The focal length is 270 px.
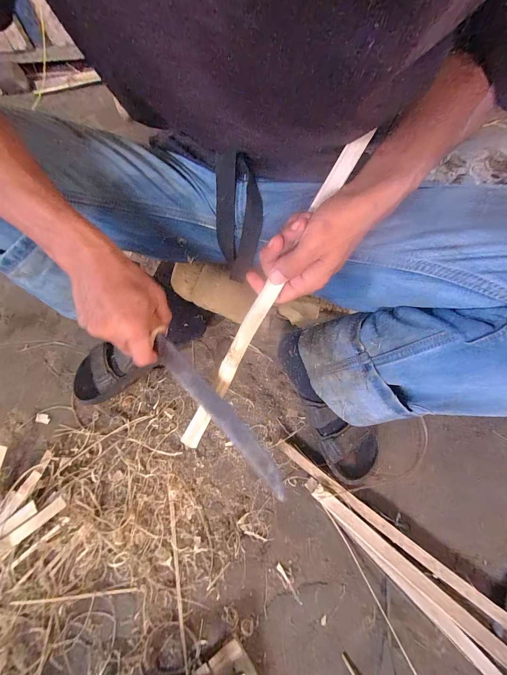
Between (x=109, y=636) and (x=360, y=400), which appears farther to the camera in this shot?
(x=109, y=636)

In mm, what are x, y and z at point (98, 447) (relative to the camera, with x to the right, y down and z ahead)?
(-286, 203, 506)

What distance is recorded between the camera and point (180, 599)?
41.9 cm

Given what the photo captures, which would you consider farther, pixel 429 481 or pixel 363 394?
pixel 429 481

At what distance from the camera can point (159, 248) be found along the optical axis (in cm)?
38.5

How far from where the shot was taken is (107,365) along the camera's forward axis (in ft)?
1.670

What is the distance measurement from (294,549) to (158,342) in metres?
0.404

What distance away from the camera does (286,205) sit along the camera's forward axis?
0.325m

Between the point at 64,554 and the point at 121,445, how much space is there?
0.573 feet

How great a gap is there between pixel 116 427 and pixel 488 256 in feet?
1.904

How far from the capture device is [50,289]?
382 mm

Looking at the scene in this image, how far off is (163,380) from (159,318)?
0.287 m

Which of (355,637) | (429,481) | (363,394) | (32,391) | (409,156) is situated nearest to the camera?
(409,156)

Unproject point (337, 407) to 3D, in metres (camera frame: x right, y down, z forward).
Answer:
(0.123, 0.103, 0.403)

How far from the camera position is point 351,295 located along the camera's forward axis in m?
0.325

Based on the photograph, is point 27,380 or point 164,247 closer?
point 164,247

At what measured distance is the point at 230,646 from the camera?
39.0cm

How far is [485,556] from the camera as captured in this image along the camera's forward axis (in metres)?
0.431

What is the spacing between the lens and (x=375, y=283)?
0.279 m

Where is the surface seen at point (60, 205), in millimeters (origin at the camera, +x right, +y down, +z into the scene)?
(-176, -121, 251)

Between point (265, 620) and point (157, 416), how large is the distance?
1.167 ft

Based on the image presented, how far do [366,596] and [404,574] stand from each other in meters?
0.067

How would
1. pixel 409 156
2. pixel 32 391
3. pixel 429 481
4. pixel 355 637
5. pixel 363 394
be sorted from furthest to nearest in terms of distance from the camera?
pixel 32 391 > pixel 429 481 > pixel 355 637 > pixel 363 394 > pixel 409 156
